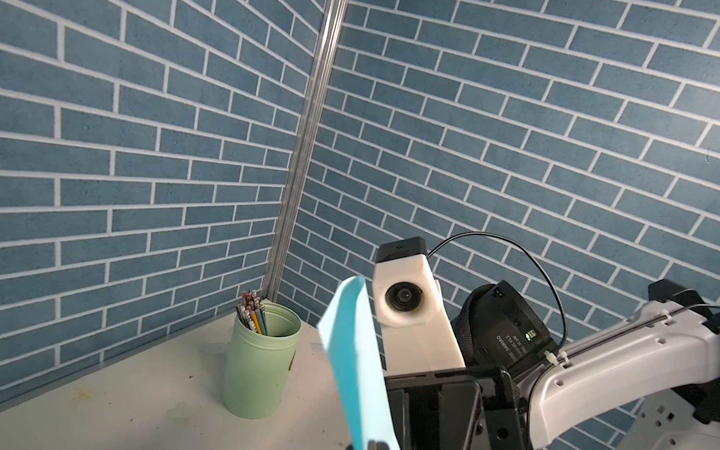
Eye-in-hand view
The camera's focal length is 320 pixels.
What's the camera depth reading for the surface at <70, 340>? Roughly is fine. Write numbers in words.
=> Four hundred ninety-four millimetres
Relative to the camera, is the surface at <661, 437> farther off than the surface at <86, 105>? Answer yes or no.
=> No
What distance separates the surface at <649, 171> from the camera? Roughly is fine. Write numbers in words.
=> Five hundred fifty-four millimetres
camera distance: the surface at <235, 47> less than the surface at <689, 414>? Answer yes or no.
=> No
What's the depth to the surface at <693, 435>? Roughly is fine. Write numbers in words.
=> Two hundred eighty-four millimetres
